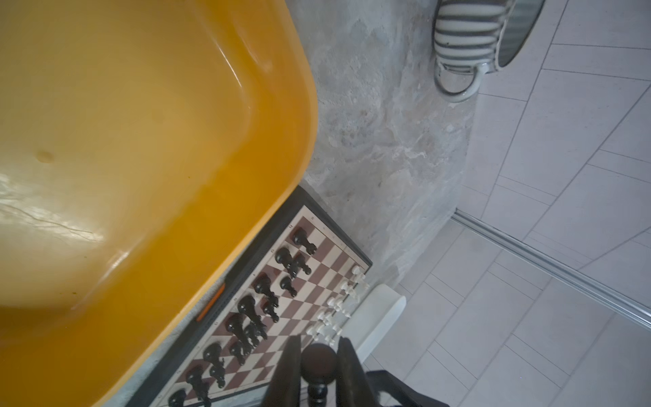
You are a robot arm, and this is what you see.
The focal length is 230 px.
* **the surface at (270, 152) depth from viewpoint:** 6 inches
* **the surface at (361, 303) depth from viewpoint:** 23 inches
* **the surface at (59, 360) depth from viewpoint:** 6 inches
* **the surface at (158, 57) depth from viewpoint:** 5 inches
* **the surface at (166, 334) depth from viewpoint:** 5 inches
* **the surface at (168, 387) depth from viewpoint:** 9 inches
